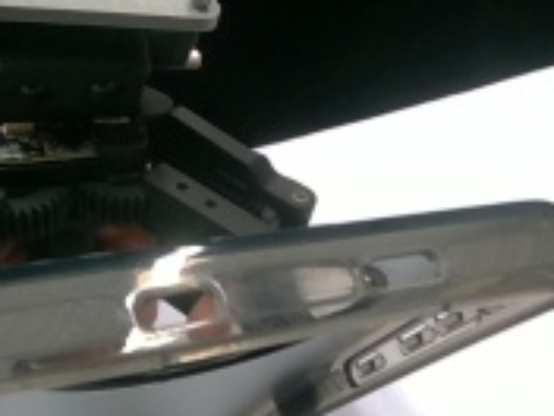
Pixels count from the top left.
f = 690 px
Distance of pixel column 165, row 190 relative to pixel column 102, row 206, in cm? 1.9 cm.
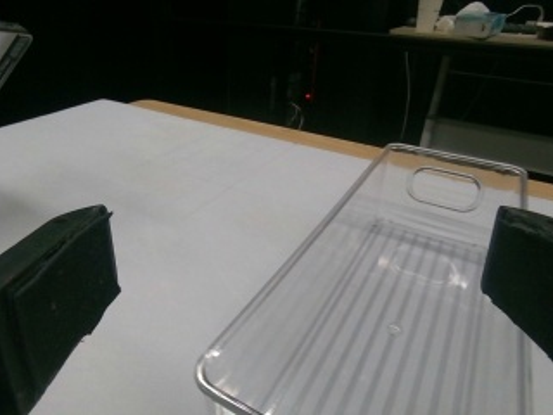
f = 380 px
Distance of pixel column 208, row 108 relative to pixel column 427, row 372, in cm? 155.5 cm.
